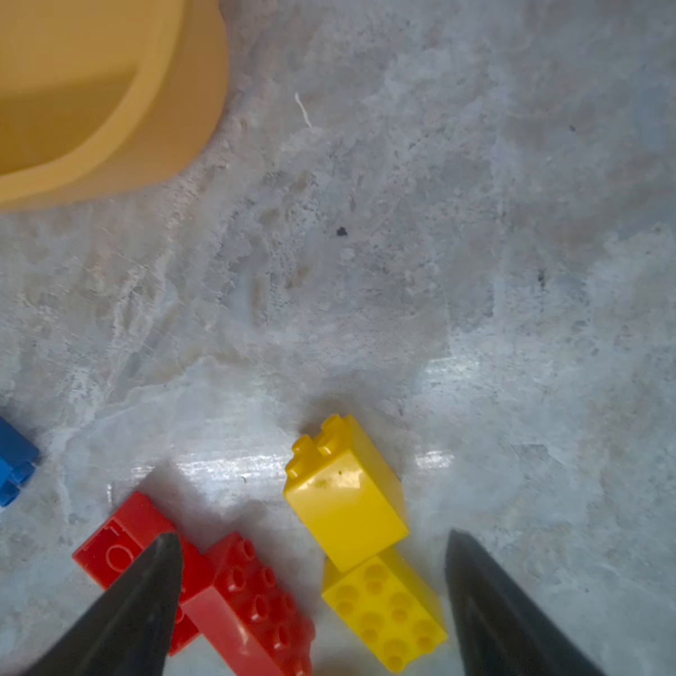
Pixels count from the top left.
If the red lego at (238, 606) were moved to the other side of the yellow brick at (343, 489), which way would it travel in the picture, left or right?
right
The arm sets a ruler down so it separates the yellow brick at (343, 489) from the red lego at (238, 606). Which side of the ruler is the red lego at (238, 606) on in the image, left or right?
left
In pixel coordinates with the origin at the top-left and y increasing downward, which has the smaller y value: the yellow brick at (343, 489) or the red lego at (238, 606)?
the yellow brick
